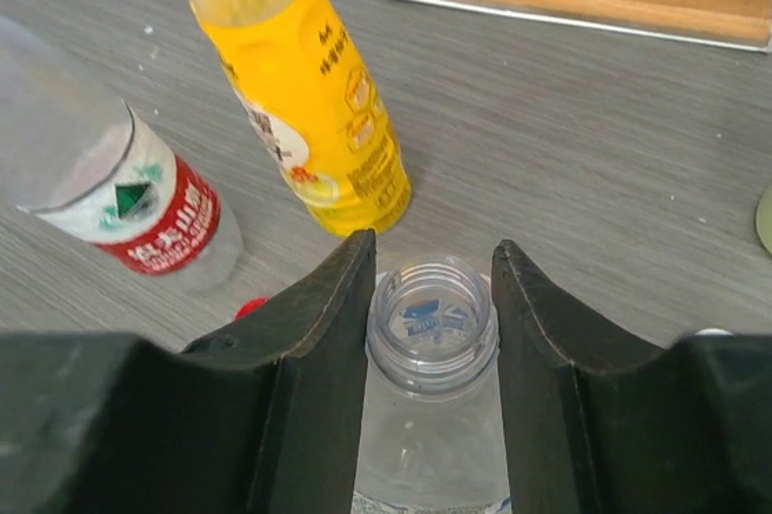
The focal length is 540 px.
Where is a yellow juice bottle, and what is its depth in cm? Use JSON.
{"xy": [305, 86], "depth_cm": 22.4}
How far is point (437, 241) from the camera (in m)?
0.334
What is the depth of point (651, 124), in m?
0.357
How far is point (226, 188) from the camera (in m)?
0.373
